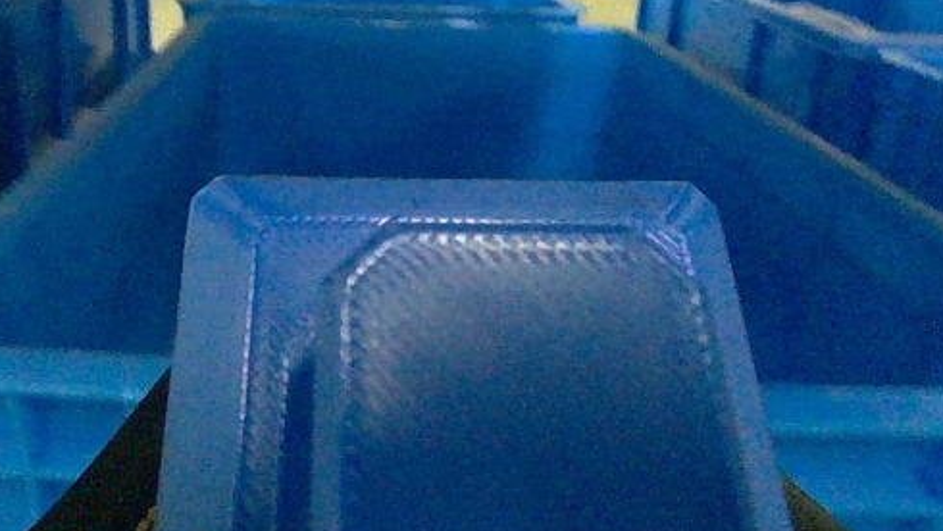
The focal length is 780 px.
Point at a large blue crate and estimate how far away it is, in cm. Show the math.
Pixel: (478, 395)
Endpoints: (170, 395), (759, 395)
Size in pixels = 759 - 170 = 589 px
Real size: about 4.8 cm
Depth = focal length * real size / size in pixels = 780 * 4.8 / 589 = 6.4 cm
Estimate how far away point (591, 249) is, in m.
0.07
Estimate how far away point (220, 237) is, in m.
0.07
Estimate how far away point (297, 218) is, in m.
0.07
